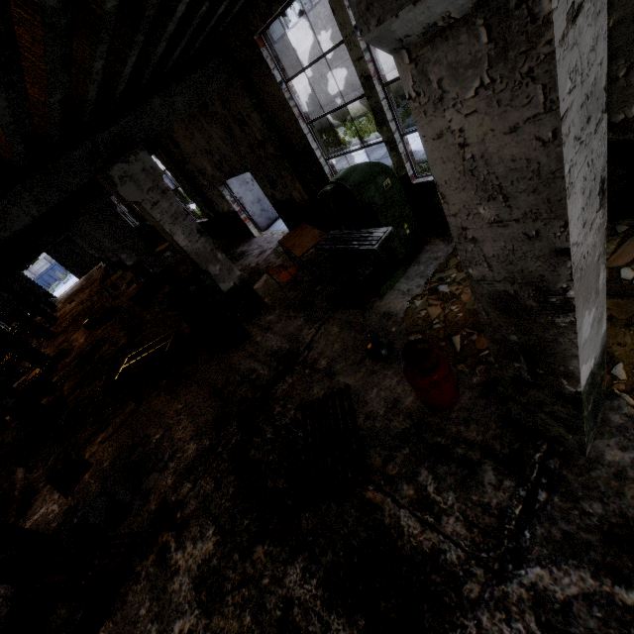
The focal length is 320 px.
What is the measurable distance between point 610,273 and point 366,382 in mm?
2913

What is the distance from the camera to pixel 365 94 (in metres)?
5.03

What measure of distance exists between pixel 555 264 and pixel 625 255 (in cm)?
241

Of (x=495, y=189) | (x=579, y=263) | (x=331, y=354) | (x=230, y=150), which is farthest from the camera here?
(x=230, y=150)

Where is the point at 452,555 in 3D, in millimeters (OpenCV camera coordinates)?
(1166, 2055, 2734)

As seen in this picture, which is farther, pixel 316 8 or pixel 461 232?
pixel 316 8

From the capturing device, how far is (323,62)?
1591cm

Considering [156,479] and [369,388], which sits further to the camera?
[156,479]

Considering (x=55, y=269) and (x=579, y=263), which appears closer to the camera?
(x=579, y=263)

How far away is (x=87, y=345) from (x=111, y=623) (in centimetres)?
1260

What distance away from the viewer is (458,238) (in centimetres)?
180

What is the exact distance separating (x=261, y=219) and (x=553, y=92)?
11436 mm

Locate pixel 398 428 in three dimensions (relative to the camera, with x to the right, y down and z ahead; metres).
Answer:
(0.97, 1.33, 3.78)

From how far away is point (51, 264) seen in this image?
51062mm

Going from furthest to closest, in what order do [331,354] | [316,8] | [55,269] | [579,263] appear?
[55,269] → [316,8] → [331,354] → [579,263]

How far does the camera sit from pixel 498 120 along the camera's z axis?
1244 mm

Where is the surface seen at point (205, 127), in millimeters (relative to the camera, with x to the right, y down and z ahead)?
(-2980, -5073, 8477)

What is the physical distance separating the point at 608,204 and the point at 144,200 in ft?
22.4

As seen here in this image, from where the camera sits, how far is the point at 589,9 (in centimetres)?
112

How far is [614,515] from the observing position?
7.88ft

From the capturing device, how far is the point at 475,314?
4.10 metres

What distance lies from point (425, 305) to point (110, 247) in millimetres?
15911

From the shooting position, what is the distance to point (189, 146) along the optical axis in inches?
385
